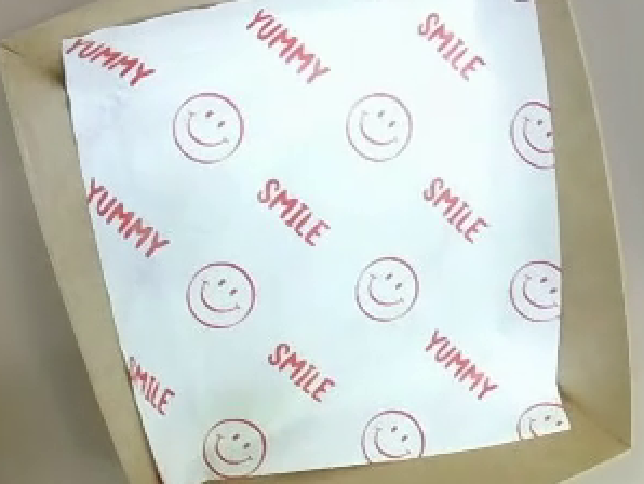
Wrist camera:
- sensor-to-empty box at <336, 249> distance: 20.8 cm.
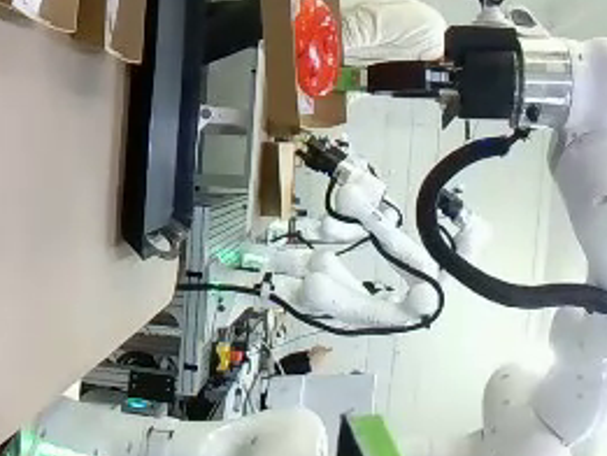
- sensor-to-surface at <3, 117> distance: 58.8 cm.
